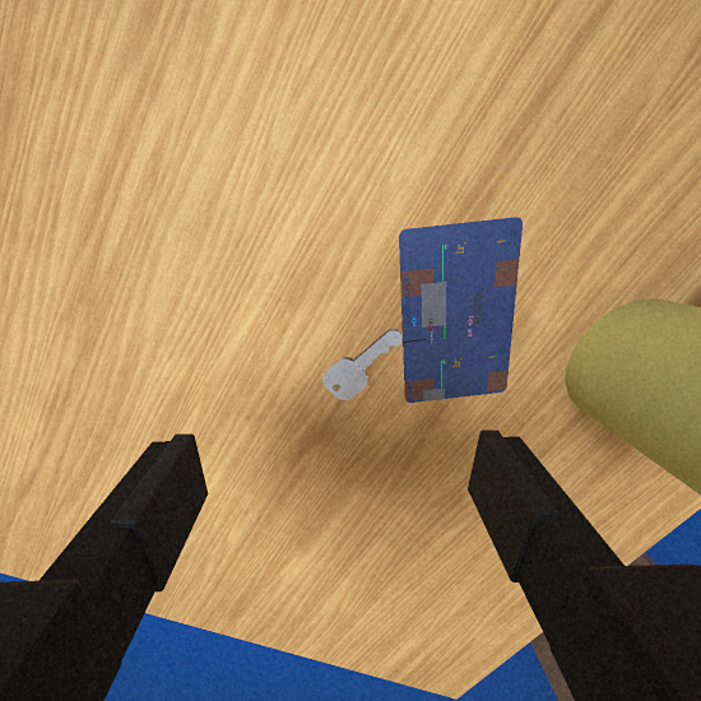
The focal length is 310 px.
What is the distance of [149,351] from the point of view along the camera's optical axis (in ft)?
0.48

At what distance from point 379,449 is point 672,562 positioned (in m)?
2.45

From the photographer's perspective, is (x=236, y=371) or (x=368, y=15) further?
(x=236, y=371)

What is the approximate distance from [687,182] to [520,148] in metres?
0.08

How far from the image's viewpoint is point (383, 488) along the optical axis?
186mm

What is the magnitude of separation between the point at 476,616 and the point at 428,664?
0.225 feet

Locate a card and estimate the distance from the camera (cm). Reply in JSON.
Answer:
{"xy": [458, 307], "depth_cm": 14.7}

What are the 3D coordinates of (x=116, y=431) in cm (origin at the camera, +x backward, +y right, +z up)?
(-16.1, -12.2, -4.2)

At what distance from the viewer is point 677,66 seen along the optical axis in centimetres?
11.9

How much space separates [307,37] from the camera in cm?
10.9

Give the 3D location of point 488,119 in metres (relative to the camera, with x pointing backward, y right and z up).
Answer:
(-0.121, 0.054, 0.090)

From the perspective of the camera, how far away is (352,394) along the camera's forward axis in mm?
158

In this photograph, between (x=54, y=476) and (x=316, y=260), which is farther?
(x=54, y=476)

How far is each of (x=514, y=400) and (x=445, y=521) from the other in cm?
9.2

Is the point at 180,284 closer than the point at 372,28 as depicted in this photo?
No

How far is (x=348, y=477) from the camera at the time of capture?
181mm

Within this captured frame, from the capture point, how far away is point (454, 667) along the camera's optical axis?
0.856 ft

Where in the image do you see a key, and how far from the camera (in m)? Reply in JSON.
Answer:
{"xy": [356, 367], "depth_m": 0.152}

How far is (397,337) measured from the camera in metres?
0.15
